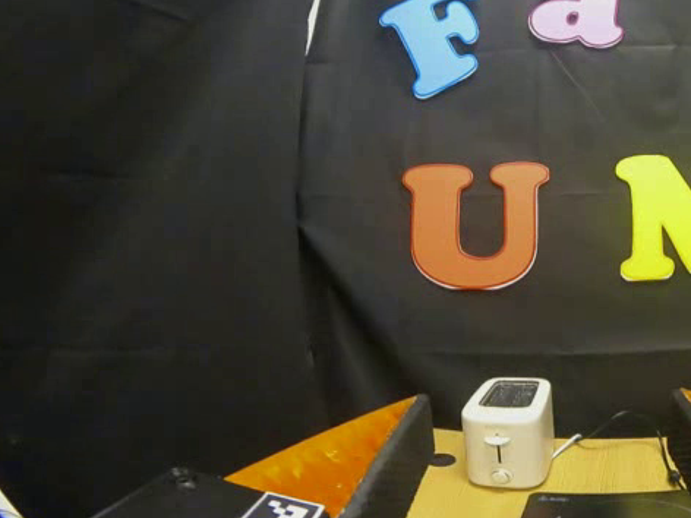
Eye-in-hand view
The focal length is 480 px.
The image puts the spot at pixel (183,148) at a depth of 0.845 m.
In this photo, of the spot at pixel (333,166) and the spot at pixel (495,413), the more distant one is the spot at pixel (333,166).
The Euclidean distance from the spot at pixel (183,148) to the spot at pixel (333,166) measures 0.378 m.
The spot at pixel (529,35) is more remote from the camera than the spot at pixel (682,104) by 0.178 m.
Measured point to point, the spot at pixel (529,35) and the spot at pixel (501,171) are 0.386 m apart.
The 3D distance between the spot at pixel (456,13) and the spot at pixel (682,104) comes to 0.611 m.
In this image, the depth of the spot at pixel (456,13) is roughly 0.988 m.
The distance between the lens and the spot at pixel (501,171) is 0.914 m.
